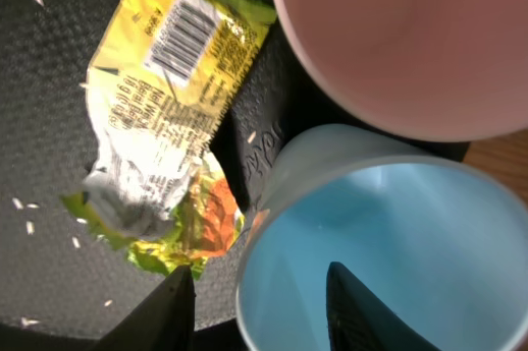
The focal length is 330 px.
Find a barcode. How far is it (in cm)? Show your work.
Location: (182, 41)
Opposite edges: (163, 27), (204, 48)
Apparent size = sqrt((204 - 163)^2 + (48 - 27)^2) = 46 px
Actual size ≈ 1.6 cm
Distance from the camera = focal length * actual size / apparent size = 330 * 1.6 / 46 = 11.5 cm
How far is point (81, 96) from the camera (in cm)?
14.9
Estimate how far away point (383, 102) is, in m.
0.073
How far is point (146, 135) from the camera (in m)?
0.125
